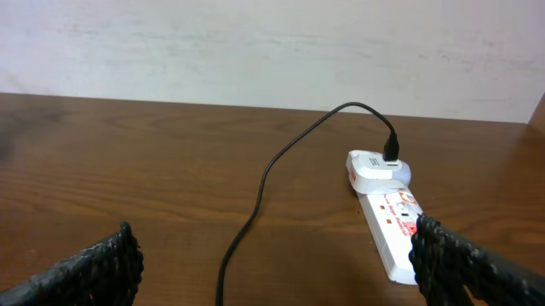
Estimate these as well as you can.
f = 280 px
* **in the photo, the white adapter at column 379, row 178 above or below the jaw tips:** above
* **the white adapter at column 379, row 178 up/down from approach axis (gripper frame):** 9.5 centimeters down
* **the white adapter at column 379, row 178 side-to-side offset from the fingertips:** 13.0 centimeters right
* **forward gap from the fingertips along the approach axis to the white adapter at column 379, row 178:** 21.8 centimeters
